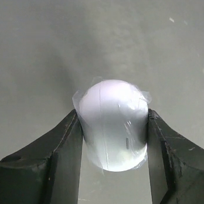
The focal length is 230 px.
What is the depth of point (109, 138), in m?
0.131
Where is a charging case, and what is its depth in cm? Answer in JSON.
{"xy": [112, 124], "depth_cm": 12.9}
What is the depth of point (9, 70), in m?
0.169
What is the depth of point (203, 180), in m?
0.050
